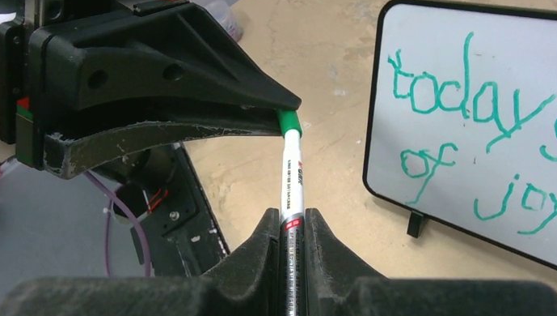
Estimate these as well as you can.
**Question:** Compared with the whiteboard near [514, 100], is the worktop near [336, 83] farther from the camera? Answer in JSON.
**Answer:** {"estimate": true}

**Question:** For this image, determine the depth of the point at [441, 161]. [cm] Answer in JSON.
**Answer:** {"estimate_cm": 32.7}

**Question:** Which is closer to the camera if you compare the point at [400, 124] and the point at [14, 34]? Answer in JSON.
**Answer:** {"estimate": "point at [14, 34]"}

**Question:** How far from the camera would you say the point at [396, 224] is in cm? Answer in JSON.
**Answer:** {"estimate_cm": 39.9}

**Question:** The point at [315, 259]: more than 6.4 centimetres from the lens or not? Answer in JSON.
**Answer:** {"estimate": true}

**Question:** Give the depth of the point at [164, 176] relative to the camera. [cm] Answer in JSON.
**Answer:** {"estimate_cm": 54.4}

